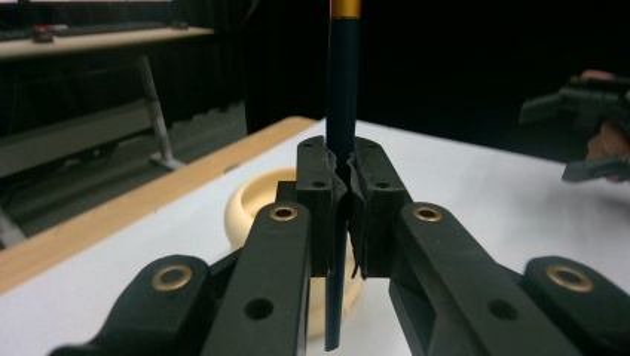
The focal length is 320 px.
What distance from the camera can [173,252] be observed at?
0.324 meters

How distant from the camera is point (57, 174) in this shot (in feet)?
5.727

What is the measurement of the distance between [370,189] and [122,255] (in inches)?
12.54

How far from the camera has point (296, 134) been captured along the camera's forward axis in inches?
24.69

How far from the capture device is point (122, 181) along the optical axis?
1680mm

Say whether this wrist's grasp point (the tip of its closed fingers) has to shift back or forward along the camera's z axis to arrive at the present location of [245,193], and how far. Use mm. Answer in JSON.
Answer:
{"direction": "forward", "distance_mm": 132}

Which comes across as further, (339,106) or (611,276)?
(611,276)

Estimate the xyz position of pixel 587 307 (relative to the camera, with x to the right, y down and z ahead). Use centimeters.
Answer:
(4.5, 2.1, 5.3)

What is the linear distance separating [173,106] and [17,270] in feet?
6.977

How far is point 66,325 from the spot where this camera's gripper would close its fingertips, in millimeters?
270

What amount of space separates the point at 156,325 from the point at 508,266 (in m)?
0.336

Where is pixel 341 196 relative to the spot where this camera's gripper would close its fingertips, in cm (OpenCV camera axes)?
(-0.2, 0.3, -2.0)

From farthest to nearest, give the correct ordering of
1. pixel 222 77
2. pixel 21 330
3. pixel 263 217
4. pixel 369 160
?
pixel 222 77
pixel 21 330
pixel 369 160
pixel 263 217

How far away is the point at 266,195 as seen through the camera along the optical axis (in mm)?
266

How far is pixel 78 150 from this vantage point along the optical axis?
1502 mm

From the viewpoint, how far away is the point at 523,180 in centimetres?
44.4

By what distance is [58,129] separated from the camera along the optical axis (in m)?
1.408

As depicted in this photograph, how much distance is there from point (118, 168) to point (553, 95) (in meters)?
1.998

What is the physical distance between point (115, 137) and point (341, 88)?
1846mm

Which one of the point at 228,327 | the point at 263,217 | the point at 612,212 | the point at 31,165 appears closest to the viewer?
the point at 228,327

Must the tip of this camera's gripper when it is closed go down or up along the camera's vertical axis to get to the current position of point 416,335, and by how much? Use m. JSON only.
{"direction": "down", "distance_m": 0.033}

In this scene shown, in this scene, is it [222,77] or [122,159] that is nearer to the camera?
[122,159]

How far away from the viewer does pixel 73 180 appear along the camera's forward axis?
5.567 ft

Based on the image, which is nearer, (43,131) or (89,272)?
(89,272)

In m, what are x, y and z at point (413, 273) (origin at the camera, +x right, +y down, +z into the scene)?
(0.023, 0.022, 0.075)

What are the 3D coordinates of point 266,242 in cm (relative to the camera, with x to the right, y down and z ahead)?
(-1.0, 1.3, 6.6)

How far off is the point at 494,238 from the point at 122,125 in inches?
70.02
